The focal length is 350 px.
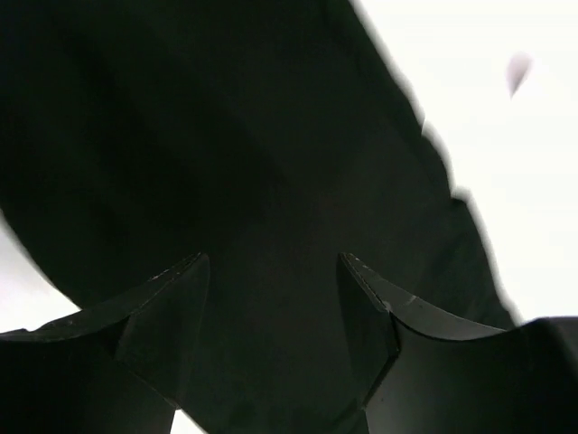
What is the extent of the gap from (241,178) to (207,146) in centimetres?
2.6

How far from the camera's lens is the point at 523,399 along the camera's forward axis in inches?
1.56

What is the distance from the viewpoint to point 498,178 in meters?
0.283

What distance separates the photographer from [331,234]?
0.236 metres

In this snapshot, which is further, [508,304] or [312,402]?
[508,304]

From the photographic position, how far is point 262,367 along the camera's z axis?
0.774 feet

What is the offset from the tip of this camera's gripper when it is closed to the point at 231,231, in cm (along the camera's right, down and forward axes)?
(-2.9, -1.1, 5.9)

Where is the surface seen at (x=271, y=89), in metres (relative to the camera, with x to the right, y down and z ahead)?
(-0.011, -0.076, 0.201)

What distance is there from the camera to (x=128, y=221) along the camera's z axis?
0.608 feet

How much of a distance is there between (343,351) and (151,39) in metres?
0.232

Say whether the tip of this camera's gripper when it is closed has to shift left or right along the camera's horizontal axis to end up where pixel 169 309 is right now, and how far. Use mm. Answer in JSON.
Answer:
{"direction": "left", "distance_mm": 29}

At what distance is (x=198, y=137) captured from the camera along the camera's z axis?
19.1cm

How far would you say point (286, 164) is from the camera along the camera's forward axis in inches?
8.41

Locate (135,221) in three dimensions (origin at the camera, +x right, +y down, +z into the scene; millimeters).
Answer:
(-83, 0, 186)

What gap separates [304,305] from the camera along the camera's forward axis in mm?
239

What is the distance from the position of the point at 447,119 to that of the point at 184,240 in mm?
198

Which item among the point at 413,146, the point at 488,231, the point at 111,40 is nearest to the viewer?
the point at 111,40

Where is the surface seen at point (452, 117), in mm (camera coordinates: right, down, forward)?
(116, -75, 253)

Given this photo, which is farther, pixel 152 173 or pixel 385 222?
pixel 385 222

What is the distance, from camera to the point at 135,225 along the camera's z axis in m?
0.187

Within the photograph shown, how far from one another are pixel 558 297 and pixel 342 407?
0.251 meters

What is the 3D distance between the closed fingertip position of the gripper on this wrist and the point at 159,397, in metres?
0.071

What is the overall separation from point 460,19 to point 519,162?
125 mm

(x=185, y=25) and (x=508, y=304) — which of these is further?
(x=508, y=304)

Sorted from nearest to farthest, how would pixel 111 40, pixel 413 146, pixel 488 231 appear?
pixel 111 40 < pixel 413 146 < pixel 488 231

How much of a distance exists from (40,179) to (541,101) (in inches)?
13.62

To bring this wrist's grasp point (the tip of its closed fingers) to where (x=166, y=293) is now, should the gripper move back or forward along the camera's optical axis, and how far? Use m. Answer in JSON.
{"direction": "back", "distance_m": 0.051}
